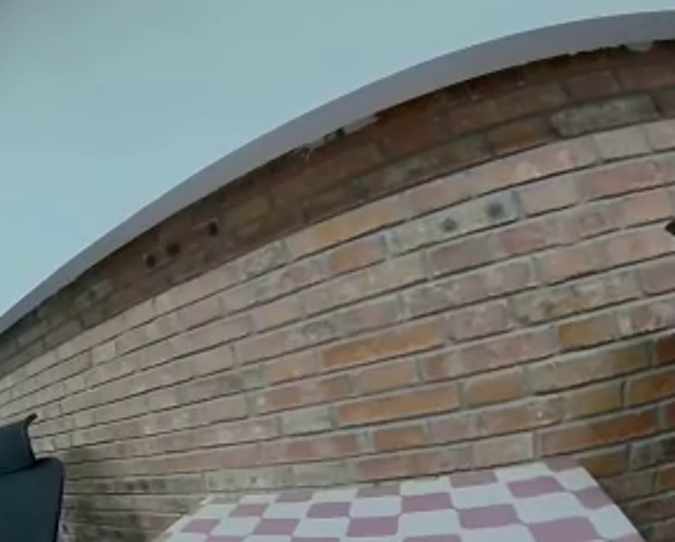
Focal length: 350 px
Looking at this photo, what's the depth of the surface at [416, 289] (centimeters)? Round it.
68 cm
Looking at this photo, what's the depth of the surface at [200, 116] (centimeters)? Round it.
66 cm
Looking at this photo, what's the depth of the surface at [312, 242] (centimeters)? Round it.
73 cm
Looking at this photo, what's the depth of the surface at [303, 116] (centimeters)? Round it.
62 cm
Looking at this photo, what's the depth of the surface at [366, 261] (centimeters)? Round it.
70 cm
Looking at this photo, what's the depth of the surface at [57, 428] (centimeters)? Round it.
85 cm
